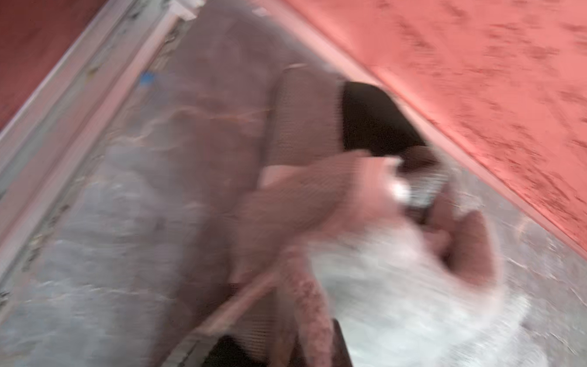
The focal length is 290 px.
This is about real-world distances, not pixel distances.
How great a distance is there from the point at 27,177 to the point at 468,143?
414 millimetres

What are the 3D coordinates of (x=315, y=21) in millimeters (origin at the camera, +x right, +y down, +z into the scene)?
(23, -149, 281)

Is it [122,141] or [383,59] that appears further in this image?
[383,59]

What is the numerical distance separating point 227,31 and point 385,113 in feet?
0.468

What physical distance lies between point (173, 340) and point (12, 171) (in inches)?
5.90

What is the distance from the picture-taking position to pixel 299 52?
0.839 feet

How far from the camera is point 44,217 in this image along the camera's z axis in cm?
18.7

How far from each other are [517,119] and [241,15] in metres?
0.280

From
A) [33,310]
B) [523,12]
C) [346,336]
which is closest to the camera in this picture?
[346,336]

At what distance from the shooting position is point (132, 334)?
7.21 inches

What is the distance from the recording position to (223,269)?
207mm

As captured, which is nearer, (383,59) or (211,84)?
(211,84)

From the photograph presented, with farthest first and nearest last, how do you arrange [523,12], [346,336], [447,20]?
[447,20] → [523,12] → [346,336]

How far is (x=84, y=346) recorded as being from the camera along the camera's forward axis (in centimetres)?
17.4

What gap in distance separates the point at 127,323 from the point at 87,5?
0.678 feet

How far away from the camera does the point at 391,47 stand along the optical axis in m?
0.270

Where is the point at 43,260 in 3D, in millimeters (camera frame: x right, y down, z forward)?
(-132, 38, 171)

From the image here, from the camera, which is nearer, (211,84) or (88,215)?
(88,215)

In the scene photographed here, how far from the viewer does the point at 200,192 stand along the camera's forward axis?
0.208 meters

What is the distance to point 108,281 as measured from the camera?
0.182 meters

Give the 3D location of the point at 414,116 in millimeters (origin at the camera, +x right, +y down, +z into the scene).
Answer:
(137, -71, 317)

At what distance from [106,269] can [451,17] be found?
29.1cm

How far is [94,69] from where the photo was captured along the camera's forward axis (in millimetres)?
237
